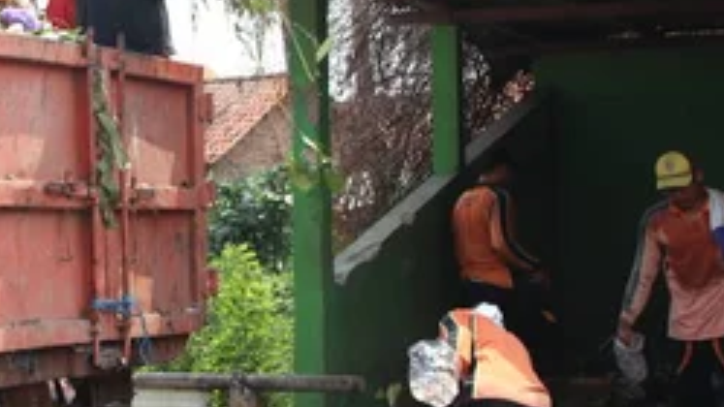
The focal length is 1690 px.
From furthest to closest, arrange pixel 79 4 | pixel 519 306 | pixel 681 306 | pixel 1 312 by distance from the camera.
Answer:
1. pixel 519 306
2. pixel 681 306
3. pixel 79 4
4. pixel 1 312

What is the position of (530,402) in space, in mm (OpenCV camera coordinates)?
(611, 729, 6377)

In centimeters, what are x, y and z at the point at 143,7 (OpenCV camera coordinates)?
(-92, -83, 708)

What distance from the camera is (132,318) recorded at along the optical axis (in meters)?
6.50

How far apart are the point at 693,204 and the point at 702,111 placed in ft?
8.94

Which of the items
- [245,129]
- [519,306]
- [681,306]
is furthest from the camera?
[245,129]

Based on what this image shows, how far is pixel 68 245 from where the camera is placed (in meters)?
6.25

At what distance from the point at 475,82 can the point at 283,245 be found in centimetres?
853

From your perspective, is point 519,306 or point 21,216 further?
point 519,306

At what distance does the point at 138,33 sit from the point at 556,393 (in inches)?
157

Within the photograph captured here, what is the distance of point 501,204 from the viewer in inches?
393

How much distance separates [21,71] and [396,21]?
15.5 ft

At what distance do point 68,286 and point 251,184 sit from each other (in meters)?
14.0

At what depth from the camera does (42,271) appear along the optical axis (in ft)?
19.9

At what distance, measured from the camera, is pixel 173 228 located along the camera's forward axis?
7.01 metres

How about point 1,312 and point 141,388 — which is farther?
point 141,388

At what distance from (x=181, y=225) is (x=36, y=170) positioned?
3.75 ft

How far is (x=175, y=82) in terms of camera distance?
704cm

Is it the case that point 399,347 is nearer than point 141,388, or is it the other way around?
point 141,388

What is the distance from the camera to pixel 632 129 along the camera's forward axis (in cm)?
1156

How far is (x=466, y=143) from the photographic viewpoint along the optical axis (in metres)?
10.9

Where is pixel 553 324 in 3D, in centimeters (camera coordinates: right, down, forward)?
(120, 76, 1099)

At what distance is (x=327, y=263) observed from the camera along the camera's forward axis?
8.58m
